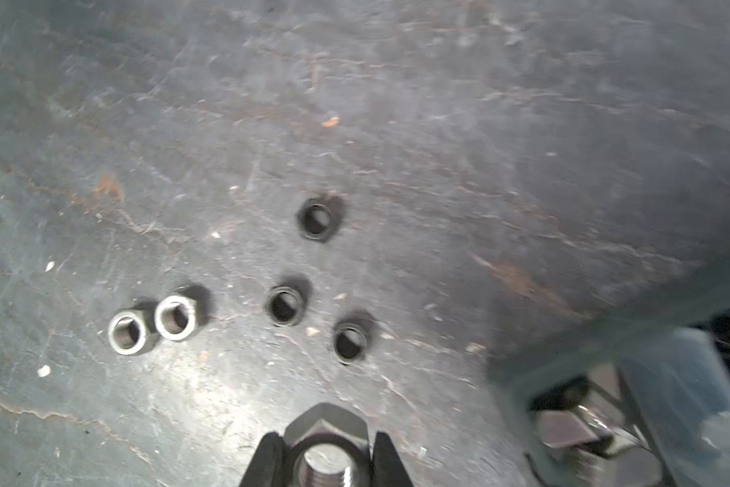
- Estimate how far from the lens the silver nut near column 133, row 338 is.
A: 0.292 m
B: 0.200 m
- B: 0.200 m
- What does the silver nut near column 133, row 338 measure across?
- 0.027 m
